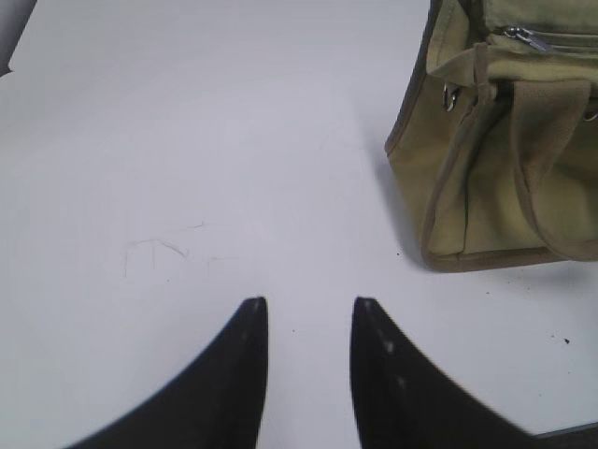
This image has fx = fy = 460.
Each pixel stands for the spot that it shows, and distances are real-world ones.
1. how far between the spot at column 452, row 113 and the spot at column 590, row 311
Round it.
21 centimeters
2. I'd like the distance from the camera to the spot at column 548, row 343. Round it.
38 centimeters
3. Would you say the spot at column 153, row 80 lies more than 100 centimeters from where the camera is? Reply YES or NO.
NO
